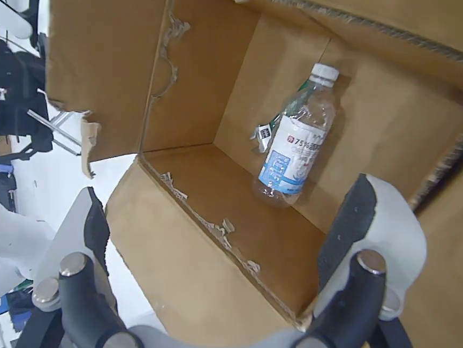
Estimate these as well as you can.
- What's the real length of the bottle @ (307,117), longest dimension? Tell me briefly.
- Taking its longest dimension, the bottle @ (307,117) measures about 17.7 cm.
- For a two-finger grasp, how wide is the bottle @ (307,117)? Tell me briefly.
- The bottle @ (307,117) is approximately 6.0 cm in width.
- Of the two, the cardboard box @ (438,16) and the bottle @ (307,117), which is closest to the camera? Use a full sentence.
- Between the cardboard box @ (438,16) and the bottle @ (307,117), the one that comes first in depth is the cardboard box.
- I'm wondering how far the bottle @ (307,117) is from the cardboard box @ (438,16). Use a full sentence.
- The distance of the cardboard box @ (438,16) from the bottle @ (307,117) is about 18.6 cm.
